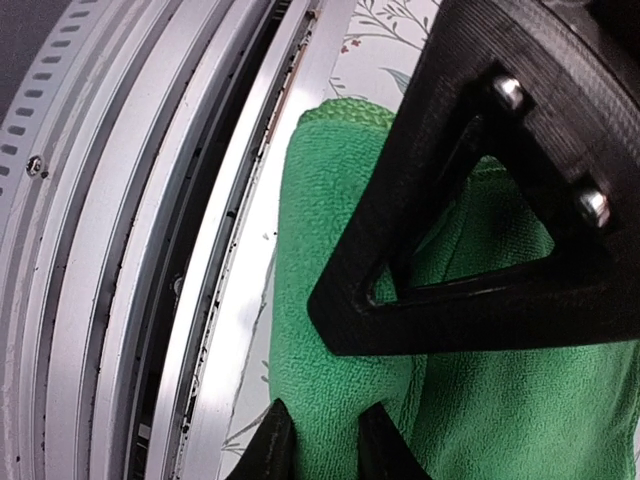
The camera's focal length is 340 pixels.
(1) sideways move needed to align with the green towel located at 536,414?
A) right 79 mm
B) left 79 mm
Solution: A
